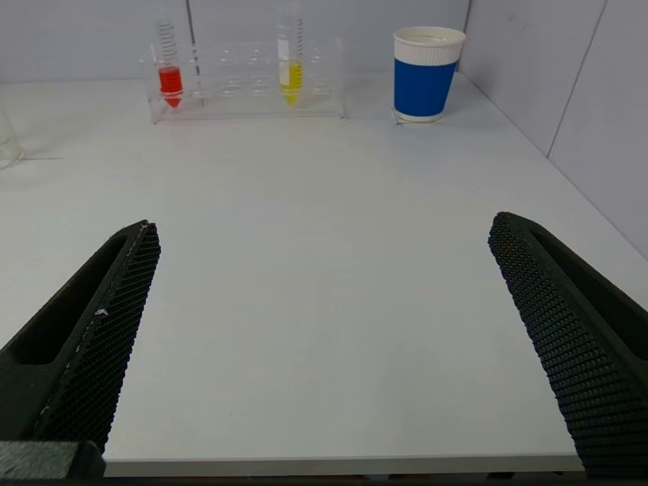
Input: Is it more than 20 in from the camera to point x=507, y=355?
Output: No.
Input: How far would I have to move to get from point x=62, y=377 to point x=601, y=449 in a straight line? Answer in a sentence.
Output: A straight line from point x=62, y=377 to point x=601, y=449 would be 3.7 in long.
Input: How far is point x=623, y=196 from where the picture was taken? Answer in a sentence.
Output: Point x=623, y=196 has a depth from the camera of 14.2 in.
